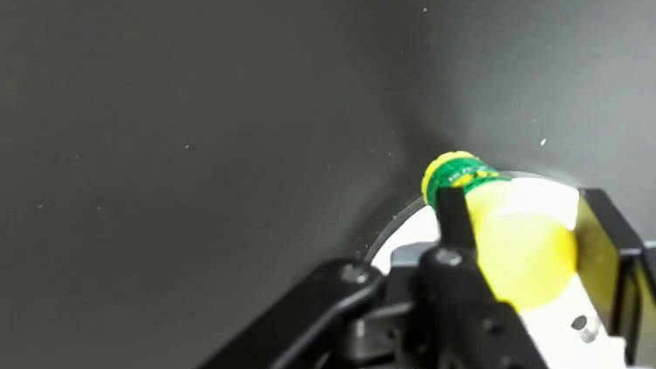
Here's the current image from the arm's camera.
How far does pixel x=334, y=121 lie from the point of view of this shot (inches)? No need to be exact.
11
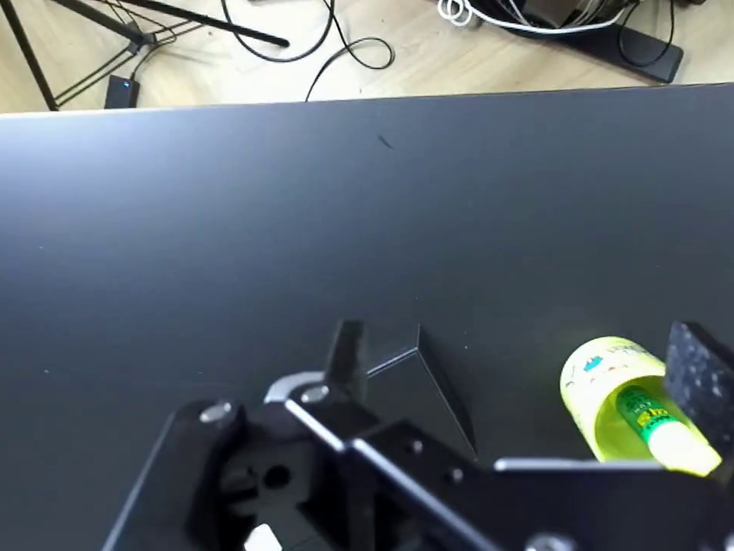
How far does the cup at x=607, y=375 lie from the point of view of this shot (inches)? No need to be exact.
16
